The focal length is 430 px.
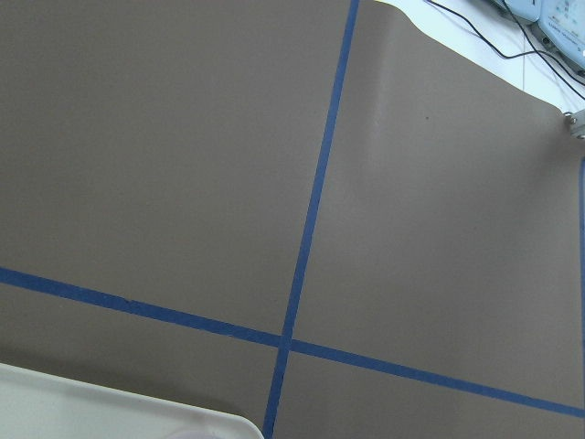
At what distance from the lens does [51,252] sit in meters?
0.306

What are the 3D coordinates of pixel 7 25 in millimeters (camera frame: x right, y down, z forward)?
(-221, -153, 327)

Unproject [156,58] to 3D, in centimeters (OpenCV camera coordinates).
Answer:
(-11.9, -14.4, 37.3)

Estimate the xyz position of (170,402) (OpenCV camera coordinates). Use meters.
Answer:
(-0.088, 0.131, 0.307)

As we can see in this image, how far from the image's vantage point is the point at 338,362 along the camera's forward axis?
1.249 feet

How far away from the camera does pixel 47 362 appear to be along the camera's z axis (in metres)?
0.290

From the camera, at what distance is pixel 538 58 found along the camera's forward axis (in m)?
0.813

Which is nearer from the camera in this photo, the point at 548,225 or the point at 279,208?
the point at 279,208

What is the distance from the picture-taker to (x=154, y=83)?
366 millimetres

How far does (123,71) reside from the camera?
0.358m

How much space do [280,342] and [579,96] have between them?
2.737 feet

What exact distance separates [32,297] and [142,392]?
10.2 centimetres

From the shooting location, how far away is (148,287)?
0.328 metres

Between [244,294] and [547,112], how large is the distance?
51.3 centimetres

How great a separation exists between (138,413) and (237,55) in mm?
319

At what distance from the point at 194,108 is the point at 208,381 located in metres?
0.231

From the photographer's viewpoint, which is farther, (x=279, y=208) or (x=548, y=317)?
(x=548, y=317)

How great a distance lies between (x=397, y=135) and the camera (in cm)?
47.0

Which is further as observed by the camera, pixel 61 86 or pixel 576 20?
pixel 576 20

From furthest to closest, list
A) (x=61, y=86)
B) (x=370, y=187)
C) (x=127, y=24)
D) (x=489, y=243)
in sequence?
1. (x=489, y=243)
2. (x=370, y=187)
3. (x=127, y=24)
4. (x=61, y=86)

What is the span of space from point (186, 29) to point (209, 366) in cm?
29.7

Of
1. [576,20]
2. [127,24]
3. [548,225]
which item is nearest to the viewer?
[127,24]

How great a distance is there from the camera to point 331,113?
0.439 metres
